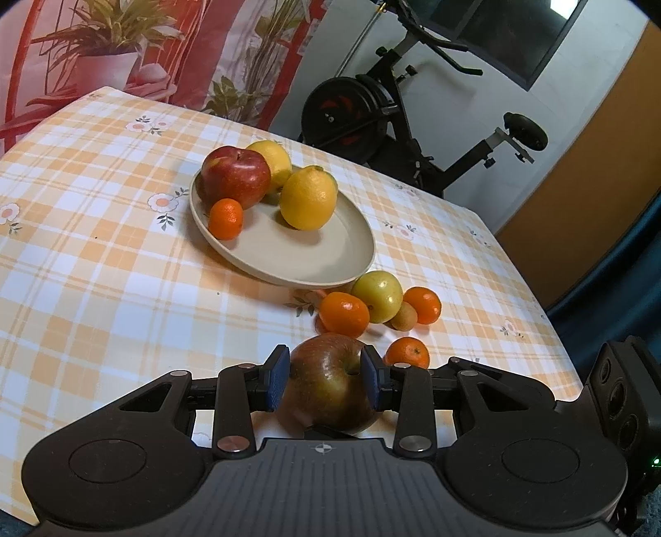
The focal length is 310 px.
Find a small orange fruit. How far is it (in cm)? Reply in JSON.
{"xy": [343, 314], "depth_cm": 23.6}
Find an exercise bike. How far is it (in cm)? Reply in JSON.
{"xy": [347, 114], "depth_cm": 130.3}
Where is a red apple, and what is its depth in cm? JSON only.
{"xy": [237, 174], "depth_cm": 24.7}
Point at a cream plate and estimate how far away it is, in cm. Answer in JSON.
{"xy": [326, 258], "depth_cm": 31.0}
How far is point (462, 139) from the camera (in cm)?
130.3
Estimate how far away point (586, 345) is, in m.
0.560
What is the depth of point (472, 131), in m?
1.254
